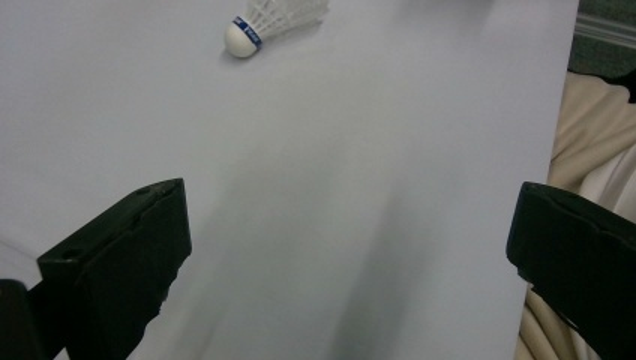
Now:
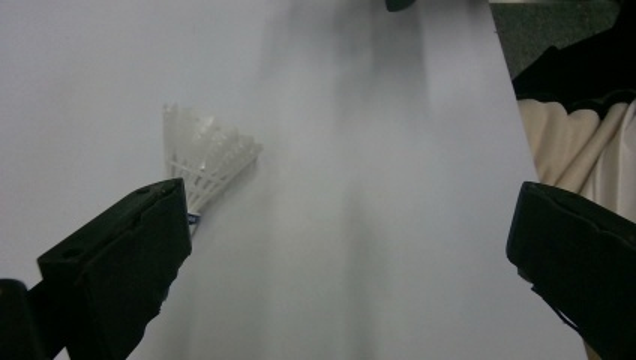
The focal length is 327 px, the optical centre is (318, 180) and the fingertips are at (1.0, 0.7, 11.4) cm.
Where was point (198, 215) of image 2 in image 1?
[261, 40]
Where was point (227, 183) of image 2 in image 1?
[293, 27]
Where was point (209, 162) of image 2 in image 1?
[291, 4]
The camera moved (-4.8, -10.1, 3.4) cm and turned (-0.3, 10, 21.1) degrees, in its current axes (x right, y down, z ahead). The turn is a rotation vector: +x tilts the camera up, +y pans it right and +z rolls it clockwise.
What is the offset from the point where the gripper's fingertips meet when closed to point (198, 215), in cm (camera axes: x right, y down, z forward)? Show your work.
In image 1: (261, 40)
Lens distortion: small
With the camera's turn undone = (261, 40) rotated by (0.3, -10, -21.1) degrees = (150, 72)
Parallax in y = 72 - 215 = -143 px
Pixels from centre = 72 - 180 = -108 px
Depth = (focal length × move down - pixels from centre × move ahead) / parallax = (327 × (-10.1) - (-108) × 3.4) / (-143) = (-3302.7 - (-367.2)) / (-143) = -2935.5 / (-143) = 20.5 cm
Right of the camera = (x - centre x) × depth / focal length = (198 - 318) × 20.5 / 327 = -7.5 cm
Down from the camera = (y - centre y) × depth / focal length = (215 - 180) × 20.5 / 327 = 2.2 cm
Offset = (right, down, depth) - fingertips = (-7.5, 2.2, 20.5) - (1.0, 0.7, 11.4) = (-8.5, 1.5, 9.1) cm
Between the fingers? no
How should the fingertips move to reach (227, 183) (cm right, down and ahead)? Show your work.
In image 1: (293, 27)
Lens distortion: small
With the camera's turn undone = (293, 27) rotated by (0.3, -10, -21.1) degrees = (178, 49)
Parallax in y = 49 - 183 = -134 px
Pixels from centre = 49 - 180 = -131 px
Depth = (focal length × move down - pixels from centre × move ahead) / parallax = (327 × (-10.1) - (-131) × 3.4) / (-134) = (-3302.7 - (-445.4)) / (-134) = -2857.3 / (-134) = 21.3 cm
Right of the camera = (x - centre x) × depth / focal length = (227 - 318) × 21.3 / 327 = -5.9 cm
Down from the camera = (y - centre y) × depth / focal length = (183 - 180) × 21.3 / 327 = 0.2 cm
Offset = (right, down, depth) - fingertips = (-5.9, 0.2, 21.3) - (1.0, 0.7, 11.4) = (-6.9, -0.5, 9.9) cm
Between the fingers? no
